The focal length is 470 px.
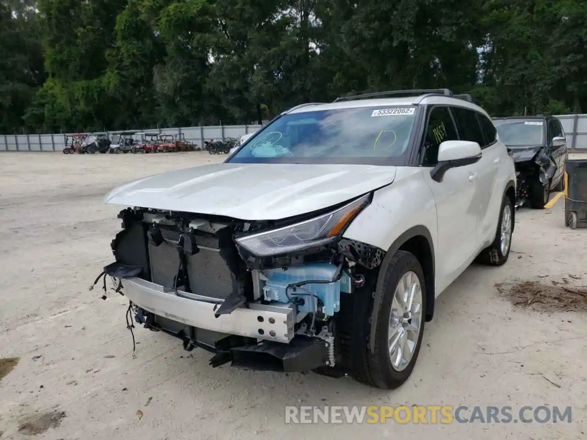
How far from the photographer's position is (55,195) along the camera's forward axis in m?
13.2

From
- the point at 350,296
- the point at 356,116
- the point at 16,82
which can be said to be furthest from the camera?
the point at 16,82

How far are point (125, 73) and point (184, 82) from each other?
9.14m

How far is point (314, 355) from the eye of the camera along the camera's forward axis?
2459mm

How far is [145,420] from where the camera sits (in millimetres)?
2854

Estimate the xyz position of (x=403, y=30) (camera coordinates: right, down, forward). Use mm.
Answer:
(6719, -11601, 28953)

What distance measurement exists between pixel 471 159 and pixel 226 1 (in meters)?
43.1

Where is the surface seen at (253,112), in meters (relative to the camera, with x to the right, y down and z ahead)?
(-3.96, -10.78, 47.22)

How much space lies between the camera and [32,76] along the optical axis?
6462 centimetres

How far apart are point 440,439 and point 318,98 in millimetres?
40174

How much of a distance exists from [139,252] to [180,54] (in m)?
46.8

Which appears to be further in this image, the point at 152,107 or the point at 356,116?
the point at 152,107

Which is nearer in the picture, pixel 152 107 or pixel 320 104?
pixel 320 104

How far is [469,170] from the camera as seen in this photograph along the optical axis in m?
4.02

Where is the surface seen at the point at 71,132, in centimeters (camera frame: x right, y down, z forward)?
(-2766, -1093, 5891)

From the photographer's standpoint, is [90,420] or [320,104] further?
[320,104]

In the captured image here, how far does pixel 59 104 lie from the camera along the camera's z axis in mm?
56156

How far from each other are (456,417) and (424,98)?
7.85ft

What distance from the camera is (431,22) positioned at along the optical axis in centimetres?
3008

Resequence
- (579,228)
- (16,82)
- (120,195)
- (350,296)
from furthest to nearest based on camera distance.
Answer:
1. (16,82)
2. (579,228)
3. (120,195)
4. (350,296)

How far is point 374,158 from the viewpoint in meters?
3.40

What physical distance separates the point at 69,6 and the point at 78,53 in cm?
521

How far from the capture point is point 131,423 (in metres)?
2.83
